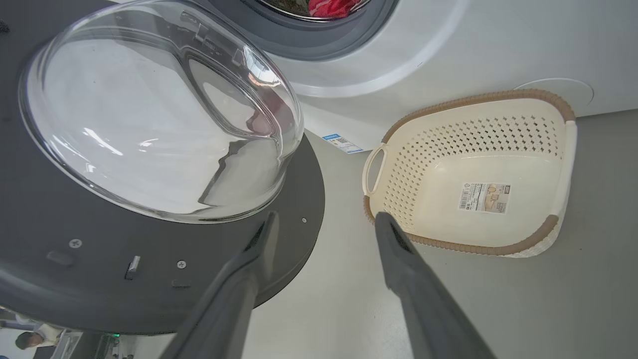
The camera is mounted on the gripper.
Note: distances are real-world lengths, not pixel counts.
Q: How far is pixel column 418, row 63 located from pixel column 538, row 48?
A: 0.137 m
Q: what depth is pixel column 366, row 56 at
A: 0.382 m
Q: Depth to pixel column 344, row 50, please.
A: 0.385 m
Q: What depth does the camera see pixel column 512, row 291 at?
A: 0.366 m
Q: How far away from the viewer does pixel column 538, row 48 sit?
A: 0.266 m
Q: Please report how much more distance separates the camera from pixel column 401, row 205 than from pixel column 418, row 63.
A: 0.171 m
